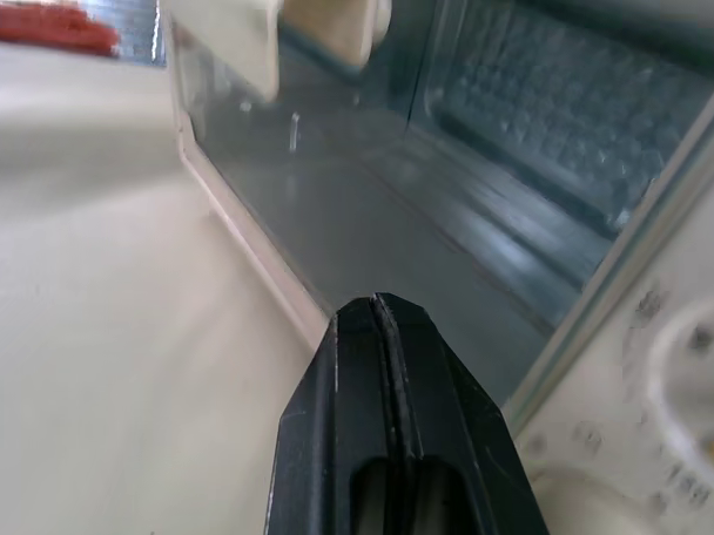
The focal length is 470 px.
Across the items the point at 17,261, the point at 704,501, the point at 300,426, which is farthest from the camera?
the point at 17,261

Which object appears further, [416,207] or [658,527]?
[416,207]

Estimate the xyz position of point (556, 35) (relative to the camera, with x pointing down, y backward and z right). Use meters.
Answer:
(-0.141, -0.281, 0.121)

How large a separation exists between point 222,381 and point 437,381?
0.185 metres

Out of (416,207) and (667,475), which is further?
(416,207)

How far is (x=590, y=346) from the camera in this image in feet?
0.381

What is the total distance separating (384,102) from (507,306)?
0.632 feet

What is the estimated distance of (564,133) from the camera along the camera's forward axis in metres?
0.284

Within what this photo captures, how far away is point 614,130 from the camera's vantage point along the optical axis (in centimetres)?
27.2

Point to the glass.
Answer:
(336, 201)

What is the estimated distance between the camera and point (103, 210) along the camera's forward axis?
0.331 m

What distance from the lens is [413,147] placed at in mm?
367

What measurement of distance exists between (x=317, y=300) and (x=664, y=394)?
12.8 centimetres

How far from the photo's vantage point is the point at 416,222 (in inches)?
12.74

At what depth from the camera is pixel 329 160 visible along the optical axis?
35.2cm

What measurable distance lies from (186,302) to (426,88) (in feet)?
0.790

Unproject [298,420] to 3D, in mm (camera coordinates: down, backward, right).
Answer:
(21, -64, -8)

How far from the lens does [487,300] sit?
27.7cm
